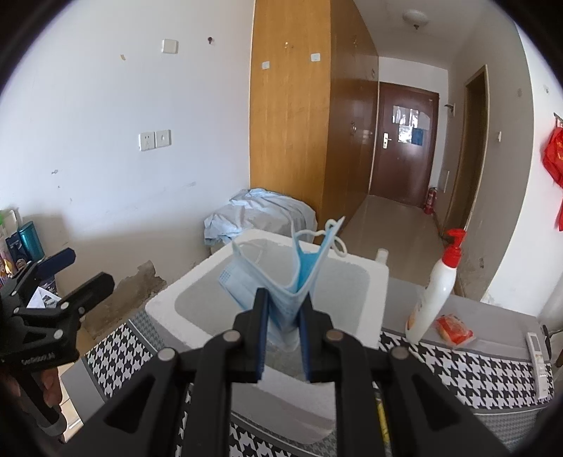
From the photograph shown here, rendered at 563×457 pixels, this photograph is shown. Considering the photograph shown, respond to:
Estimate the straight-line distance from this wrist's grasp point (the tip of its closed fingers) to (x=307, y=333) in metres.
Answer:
0.051

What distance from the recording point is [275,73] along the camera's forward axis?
110.3 cm

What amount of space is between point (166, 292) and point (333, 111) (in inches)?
53.17

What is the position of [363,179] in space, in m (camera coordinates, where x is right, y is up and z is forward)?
(1.122, 0.824, 2.741)

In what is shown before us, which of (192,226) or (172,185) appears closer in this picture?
(172,185)

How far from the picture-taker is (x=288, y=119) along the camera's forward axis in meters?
1.225

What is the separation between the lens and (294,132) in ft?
4.088

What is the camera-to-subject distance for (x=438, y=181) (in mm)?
2726

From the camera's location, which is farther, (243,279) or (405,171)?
(405,171)

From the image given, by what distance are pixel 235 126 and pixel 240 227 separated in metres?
0.691

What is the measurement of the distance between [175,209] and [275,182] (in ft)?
2.361

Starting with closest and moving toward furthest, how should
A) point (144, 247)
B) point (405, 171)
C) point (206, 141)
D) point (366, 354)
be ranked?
1. point (366, 354)
2. point (144, 247)
3. point (206, 141)
4. point (405, 171)

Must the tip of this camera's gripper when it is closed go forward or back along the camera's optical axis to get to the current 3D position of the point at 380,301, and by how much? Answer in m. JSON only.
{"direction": "forward", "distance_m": 0.038}

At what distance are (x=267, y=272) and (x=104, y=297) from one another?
0.189 meters

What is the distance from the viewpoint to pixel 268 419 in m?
0.140

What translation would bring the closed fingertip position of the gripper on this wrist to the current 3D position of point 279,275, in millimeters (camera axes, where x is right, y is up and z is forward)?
(-4, -7, 131)

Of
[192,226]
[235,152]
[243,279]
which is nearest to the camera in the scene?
[243,279]

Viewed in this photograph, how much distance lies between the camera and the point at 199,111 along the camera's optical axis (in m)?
0.982

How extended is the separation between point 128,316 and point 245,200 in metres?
1.056

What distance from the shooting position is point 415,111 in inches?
96.97

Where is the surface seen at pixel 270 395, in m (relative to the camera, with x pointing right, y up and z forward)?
(-0.007, -0.090, 0.100)

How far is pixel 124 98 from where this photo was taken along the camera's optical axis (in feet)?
1.956

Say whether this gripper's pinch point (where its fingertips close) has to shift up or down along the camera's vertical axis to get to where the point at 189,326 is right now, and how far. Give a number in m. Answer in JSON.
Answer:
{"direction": "down", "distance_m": 0.027}

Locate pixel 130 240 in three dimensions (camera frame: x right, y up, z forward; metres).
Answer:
(-0.747, -0.007, 0.875)

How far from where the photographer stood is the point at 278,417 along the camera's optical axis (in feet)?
0.400

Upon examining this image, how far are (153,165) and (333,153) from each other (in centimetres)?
109.2
